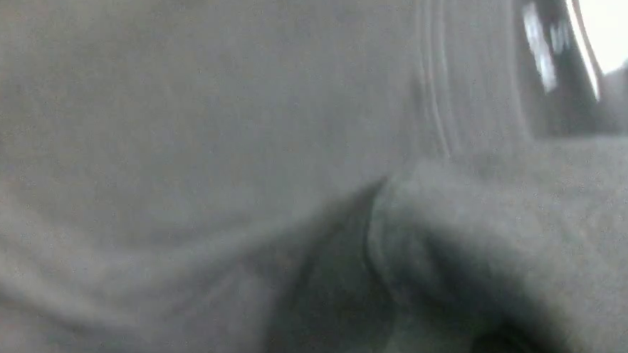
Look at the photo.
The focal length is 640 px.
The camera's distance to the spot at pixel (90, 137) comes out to 17.3 centimeters.
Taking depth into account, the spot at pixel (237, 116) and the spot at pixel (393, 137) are 4.2 centimeters apart.
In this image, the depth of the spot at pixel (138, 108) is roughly 17.2 centimeters.
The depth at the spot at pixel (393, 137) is 17.2 centimeters.
